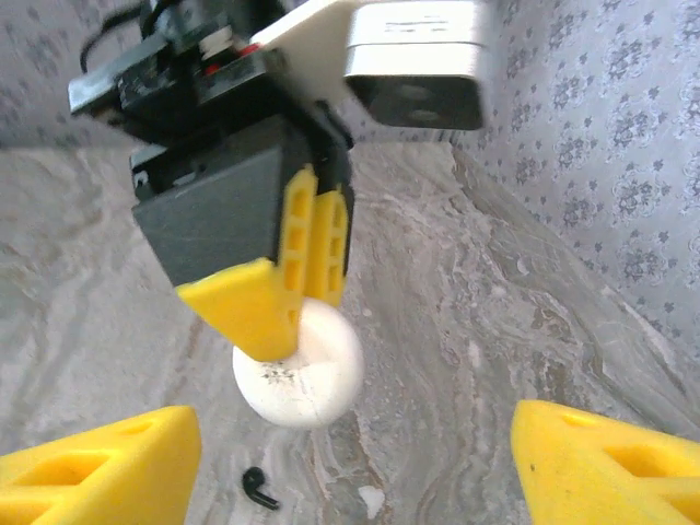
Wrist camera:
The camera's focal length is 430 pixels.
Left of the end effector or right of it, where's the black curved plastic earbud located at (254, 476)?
Left
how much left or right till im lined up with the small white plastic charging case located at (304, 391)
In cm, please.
1.7 cm to the left
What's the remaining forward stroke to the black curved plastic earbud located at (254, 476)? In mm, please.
~135 mm
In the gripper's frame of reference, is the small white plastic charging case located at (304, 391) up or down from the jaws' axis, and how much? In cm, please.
3.0 cm down
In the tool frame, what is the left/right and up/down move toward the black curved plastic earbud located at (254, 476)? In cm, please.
6.8 cm to the left; 18.9 cm down
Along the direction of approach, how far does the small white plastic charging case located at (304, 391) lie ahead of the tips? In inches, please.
~1.7 in
